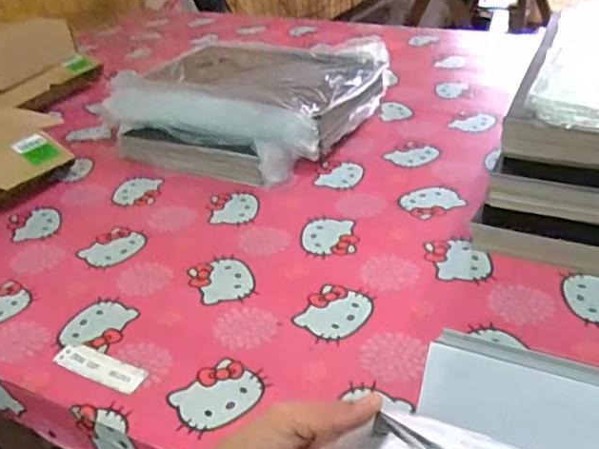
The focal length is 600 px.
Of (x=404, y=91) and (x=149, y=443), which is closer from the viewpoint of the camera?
(x=149, y=443)

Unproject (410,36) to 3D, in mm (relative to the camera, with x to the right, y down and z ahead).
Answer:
(256, -430, 1389)

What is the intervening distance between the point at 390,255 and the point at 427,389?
0.329 m

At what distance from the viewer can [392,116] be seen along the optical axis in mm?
1030

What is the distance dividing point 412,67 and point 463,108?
0.234m

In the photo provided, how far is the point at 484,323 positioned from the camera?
2.003ft

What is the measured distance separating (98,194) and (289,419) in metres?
0.664

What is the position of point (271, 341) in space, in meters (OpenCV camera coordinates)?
(-0.028, 0.120, 0.615)

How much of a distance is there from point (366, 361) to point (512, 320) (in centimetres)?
16.1

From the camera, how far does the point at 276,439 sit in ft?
1.042

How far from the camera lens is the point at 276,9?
2395mm

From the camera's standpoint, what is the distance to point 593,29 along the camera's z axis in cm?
70.3

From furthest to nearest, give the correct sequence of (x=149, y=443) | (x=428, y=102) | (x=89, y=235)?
(x=428, y=102) → (x=89, y=235) → (x=149, y=443)

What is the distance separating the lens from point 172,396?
0.566 m

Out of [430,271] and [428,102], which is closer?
[430,271]

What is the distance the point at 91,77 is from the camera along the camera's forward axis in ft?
4.139

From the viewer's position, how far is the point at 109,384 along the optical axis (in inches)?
23.21

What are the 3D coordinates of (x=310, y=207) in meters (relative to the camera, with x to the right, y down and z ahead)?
(0.016, -0.022, 0.826)

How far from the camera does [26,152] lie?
87.9 cm

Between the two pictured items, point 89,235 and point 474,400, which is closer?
point 474,400

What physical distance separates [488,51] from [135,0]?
105.9 centimetres

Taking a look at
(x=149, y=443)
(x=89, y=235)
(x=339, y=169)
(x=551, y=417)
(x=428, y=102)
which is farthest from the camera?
(x=428, y=102)

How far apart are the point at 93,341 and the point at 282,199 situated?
32.4 cm
